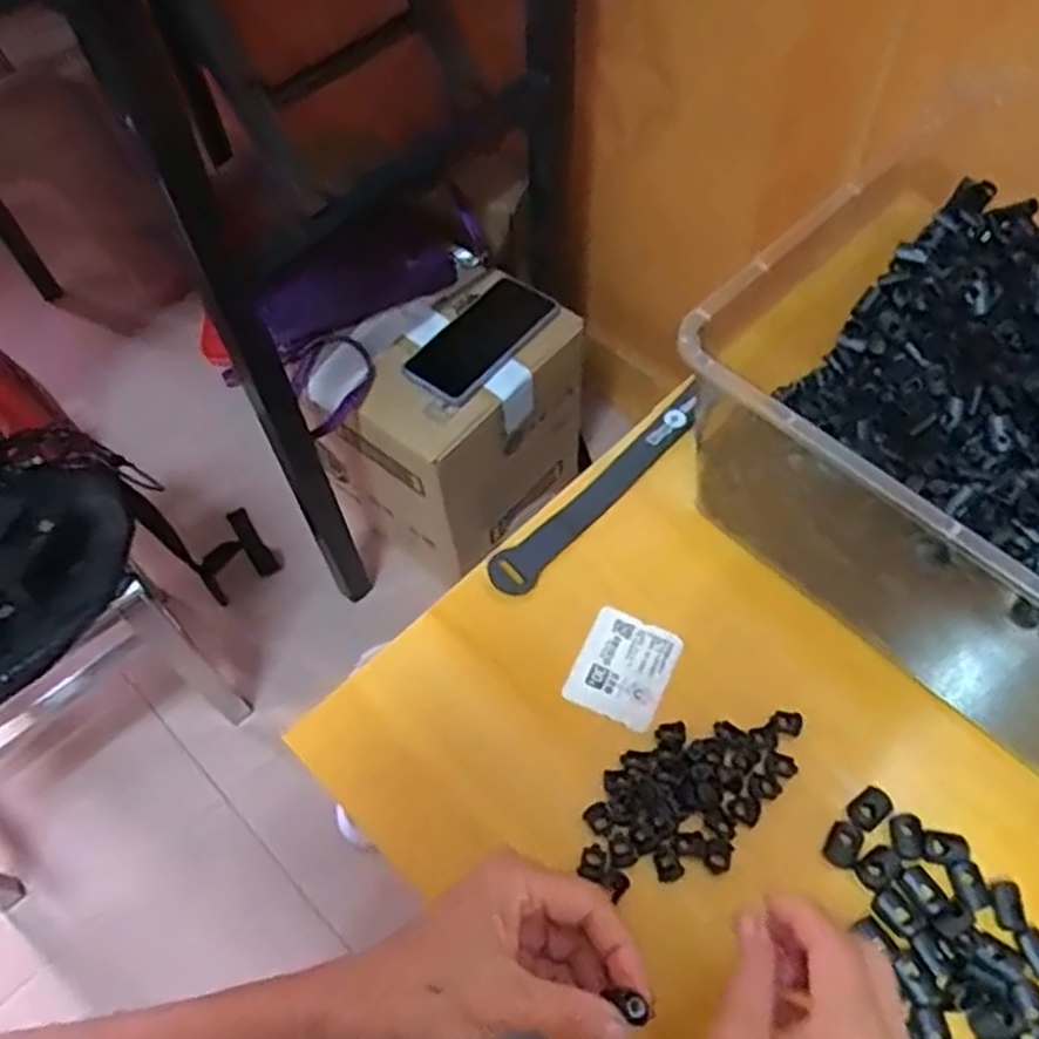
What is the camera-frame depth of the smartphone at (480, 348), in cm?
85.9
